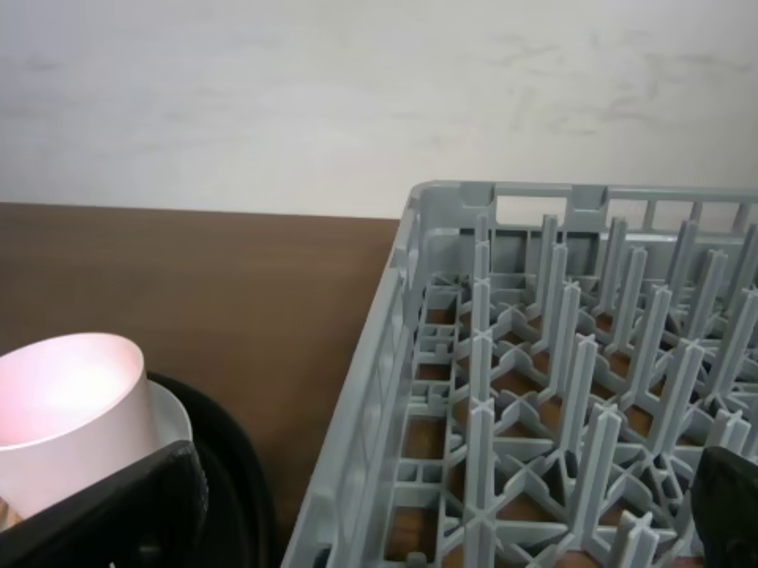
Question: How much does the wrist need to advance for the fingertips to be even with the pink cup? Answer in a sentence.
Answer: To be level with the pink cup, the gripper must still advance 13.4 cm.

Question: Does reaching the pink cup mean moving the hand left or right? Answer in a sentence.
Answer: In the photo, the pink cup is found to the left of the gripper.

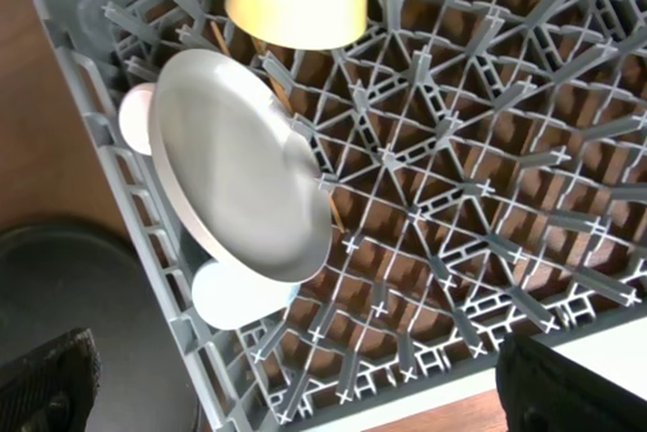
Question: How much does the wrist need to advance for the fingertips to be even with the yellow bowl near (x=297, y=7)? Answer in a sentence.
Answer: To be level with the yellow bowl, the gripper must still advance 25.7 cm.

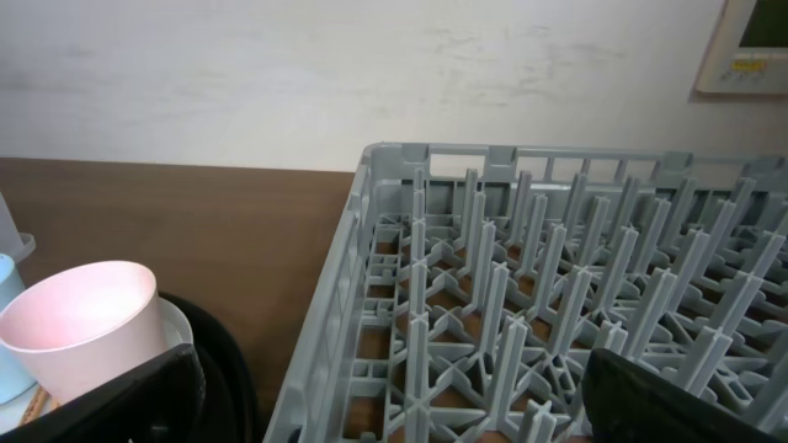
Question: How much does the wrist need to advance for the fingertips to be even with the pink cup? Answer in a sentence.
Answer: To be level with the pink cup, the gripper must still advance 13.4 cm.

